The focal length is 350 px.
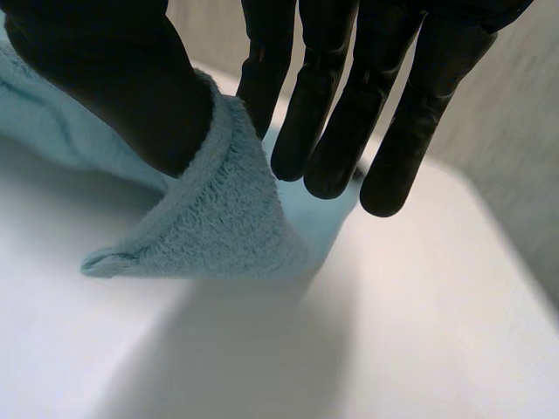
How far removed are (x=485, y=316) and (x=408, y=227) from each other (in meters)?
0.117

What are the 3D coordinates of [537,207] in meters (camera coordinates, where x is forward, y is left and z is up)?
(0.659, -0.505, -0.001)

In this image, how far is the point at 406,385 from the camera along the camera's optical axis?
206 mm

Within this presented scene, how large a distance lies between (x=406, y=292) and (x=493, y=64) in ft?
1.636

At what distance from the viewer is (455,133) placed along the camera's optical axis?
63.7cm

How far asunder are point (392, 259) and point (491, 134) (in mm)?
460

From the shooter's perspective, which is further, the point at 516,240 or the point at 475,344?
the point at 516,240

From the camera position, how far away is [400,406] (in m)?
0.193

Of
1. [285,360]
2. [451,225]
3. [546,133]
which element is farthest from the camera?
[546,133]

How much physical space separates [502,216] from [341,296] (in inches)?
23.54

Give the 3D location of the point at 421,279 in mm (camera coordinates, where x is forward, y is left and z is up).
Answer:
(301, -127, -64)

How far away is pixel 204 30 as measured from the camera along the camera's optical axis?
66.0 cm

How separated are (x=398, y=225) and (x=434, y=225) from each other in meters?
0.066

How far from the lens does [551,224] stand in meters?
0.666

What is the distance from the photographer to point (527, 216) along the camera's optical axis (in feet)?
2.204

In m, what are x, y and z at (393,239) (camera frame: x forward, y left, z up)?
(0.343, -0.117, -0.033)

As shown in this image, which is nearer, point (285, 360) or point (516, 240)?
point (285, 360)

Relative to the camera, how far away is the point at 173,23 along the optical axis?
667 millimetres

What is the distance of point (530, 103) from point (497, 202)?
19.3 cm

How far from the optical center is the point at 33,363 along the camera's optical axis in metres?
0.159

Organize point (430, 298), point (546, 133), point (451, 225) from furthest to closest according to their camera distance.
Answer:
point (546, 133) > point (451, 225) > point (430, 298)

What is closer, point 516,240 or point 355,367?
point 355,367

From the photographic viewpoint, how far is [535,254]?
70.2cm
